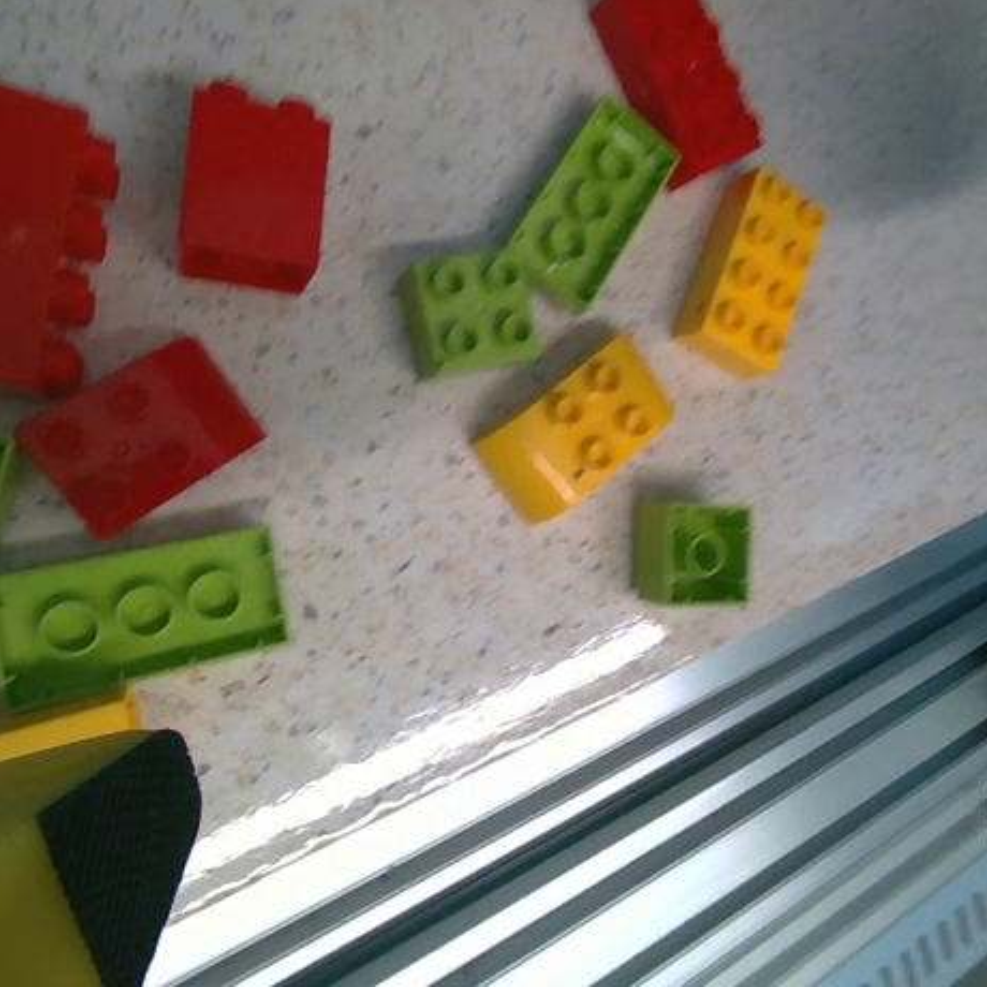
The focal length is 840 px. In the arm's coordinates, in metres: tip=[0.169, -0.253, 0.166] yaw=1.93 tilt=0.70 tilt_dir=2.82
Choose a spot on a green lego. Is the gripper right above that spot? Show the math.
Green lego: at (616, 166)
Where the gripper would land: (331, 620)
Offset right in the image: about 0.084 m
Offset up in the image: about 0.141 m
Image right, in the arm's axes = (cos(yaw), sin(yaw)) = (cos(1.93), sin(1.93)) = (-0.352, 0.936)
Image up, in the arm's axes = (-sin(yaw), cos(yaw)) = (-0.936, -0.352)
Move = offset right * image right + offset up * image up = 0.084 * (-0.352, 0.936) + 0.141 * (-0.936, -0.352) = (-0.162, 0.029) m
Goal = tip + move = (0.169, -0.253) + (-0.162, 0.029) = (0.007, -0.224) m
Distance to move = sqrt((-0.162)^2 + 0.029^2) = 0.165 m
Lined up (within 0.02 m)? 0.165 >= 0.02, so no
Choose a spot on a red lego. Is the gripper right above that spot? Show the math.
Red lego: at (39, 177)
Where the gripper would land: (331, 620)
Offset right in the image: about -0.069 m
Offset up in the image: about 0.102 m
Image right, in the arm's axes = (cos(yaw), sin(yaw)) = (cos(1.93), sin(1.93)) = (-0.352, 0.936)
Image up, in the arm's axes = (-sin(yaw), cos(yaw)) = (-0.936, -0.352)
Move = offset right * image right + offset up * image up = -0.069 * (-0.352, 0.936) + 0.102 * (-0.936, -0.352) = (-0.071, -0.100) m
Goal = tip + move = (0.169, -0.253) + (-0.071, -0.100) = (0.098, -0.353) m
Distance to move = sqrt((-0.071)^2 + (-0.100)^2) = 0.123 m
Lined up (within 0.02 m)? 0.123 >= 0.02, so no
